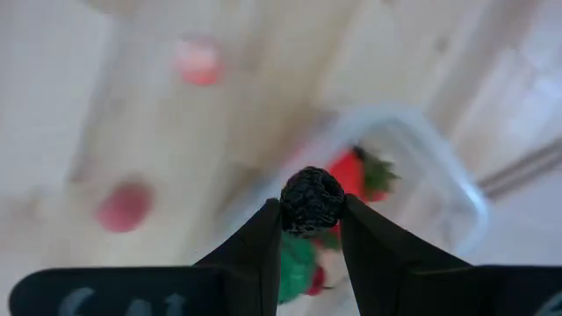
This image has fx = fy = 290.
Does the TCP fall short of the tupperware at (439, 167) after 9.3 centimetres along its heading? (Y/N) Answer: Y.
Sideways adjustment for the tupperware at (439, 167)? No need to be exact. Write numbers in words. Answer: Right: thirteen centimetres.
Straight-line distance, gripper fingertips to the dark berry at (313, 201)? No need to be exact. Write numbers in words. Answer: One centimetre.
